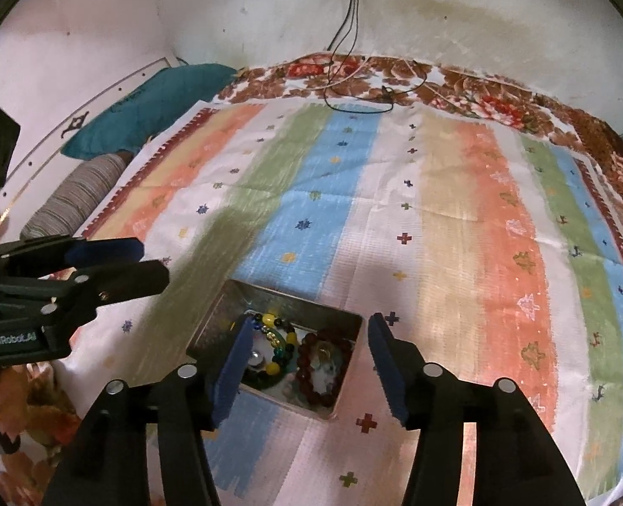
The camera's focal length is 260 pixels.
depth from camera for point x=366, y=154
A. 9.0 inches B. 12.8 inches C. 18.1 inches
C.
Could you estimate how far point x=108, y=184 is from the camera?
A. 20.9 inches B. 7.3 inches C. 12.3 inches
A.
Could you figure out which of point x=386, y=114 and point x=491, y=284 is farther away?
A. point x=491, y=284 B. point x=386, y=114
B.
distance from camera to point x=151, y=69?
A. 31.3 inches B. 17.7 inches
A.
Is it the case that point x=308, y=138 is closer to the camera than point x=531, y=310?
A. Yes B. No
B.
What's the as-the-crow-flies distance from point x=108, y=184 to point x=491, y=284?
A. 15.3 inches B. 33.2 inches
B.
